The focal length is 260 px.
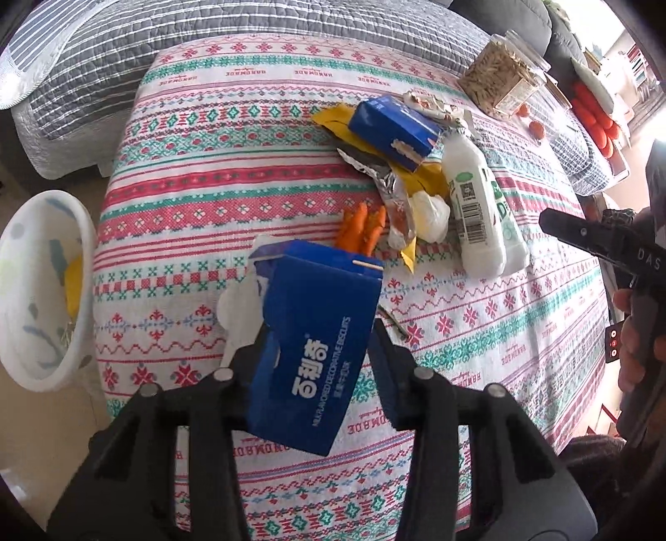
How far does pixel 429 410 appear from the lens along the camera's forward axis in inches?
2.36

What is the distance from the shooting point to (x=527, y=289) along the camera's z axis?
19.9 cm

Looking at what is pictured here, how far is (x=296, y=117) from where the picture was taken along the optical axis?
19.1 centimetres

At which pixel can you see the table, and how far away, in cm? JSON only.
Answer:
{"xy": [479, 341], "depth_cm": 16.7}

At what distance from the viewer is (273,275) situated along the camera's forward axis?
10.9 cm

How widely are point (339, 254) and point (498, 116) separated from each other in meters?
0.395

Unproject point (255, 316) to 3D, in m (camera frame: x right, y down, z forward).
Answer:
(-0.033, 0.026, 0.120)

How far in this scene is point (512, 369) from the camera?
0.544ft

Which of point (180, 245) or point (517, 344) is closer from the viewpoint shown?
point (180, 245)

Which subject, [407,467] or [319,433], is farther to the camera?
[407,467]

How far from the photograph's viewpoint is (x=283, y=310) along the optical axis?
0.349 feet

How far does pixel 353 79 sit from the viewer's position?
0.746 ft

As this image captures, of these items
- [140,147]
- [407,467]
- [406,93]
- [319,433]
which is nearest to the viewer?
[319,433]

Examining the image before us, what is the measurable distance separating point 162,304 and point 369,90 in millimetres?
274

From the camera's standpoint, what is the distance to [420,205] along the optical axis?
0.161 m

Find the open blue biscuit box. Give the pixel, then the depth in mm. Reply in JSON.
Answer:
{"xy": [314, 350], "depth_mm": 103}

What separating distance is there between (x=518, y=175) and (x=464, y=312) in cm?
22.6

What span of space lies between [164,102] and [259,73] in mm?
98

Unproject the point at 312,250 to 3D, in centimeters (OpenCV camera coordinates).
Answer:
(-0.5, -0.5, 11.7)
